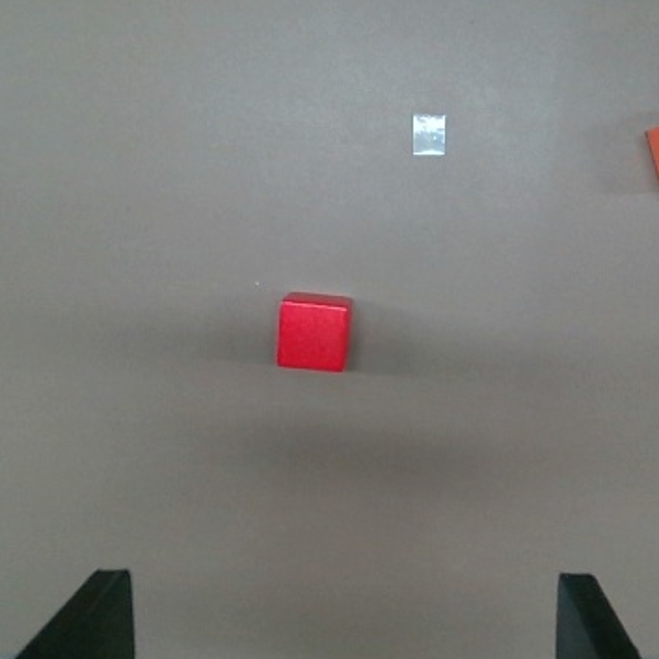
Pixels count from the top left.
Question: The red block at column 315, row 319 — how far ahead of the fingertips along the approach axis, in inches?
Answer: 13.9 in

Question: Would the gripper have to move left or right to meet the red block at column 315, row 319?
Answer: left

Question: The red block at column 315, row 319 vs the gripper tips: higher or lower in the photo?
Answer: higher

